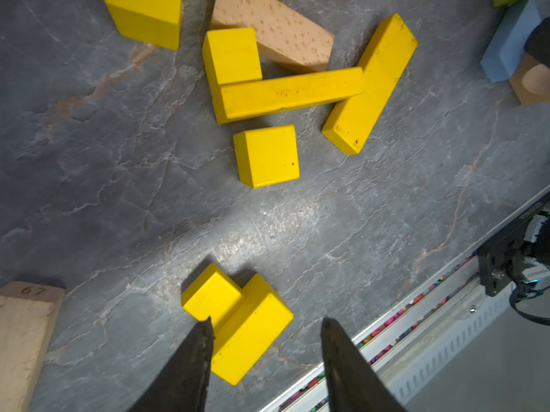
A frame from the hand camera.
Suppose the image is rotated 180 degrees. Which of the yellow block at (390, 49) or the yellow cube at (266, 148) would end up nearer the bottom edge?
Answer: the yellow block
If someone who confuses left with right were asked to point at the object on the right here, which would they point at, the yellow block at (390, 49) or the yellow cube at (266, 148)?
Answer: the yellow cube
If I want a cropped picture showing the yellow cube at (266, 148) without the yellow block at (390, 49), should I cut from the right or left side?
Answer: right
